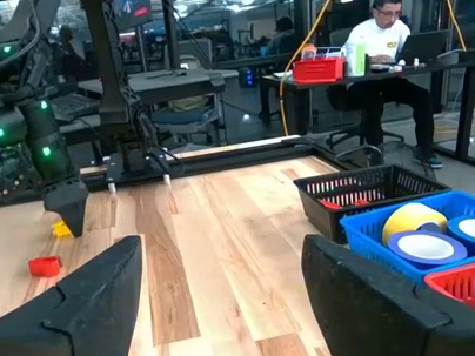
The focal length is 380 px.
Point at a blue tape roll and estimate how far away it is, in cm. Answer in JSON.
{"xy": [432, 249], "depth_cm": 33.5}
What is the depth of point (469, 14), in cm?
349.1
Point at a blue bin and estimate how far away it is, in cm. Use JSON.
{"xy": [455, 203], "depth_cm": 41.7}
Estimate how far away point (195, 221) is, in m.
0.57
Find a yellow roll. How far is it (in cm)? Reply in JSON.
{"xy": [415, 215], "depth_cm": 38.2}
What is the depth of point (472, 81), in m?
2.84
